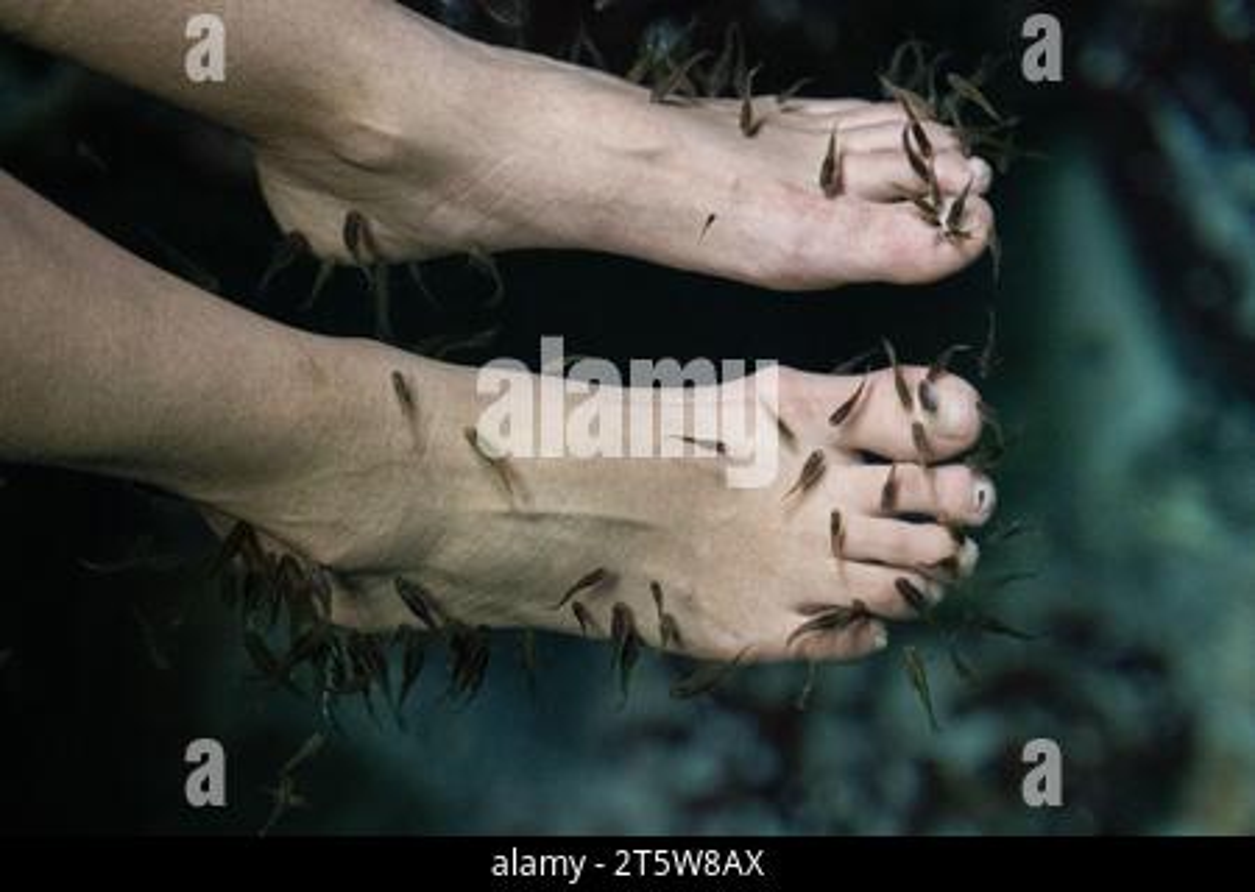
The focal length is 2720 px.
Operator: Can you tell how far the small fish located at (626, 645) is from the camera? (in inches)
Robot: Maybe 30.8 in.
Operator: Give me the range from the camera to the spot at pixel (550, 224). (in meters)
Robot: Looks like 0.783 m.
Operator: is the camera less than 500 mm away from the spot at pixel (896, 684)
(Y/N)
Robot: N
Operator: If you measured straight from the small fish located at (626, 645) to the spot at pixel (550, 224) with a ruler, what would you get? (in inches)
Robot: Close to 4.8 in.
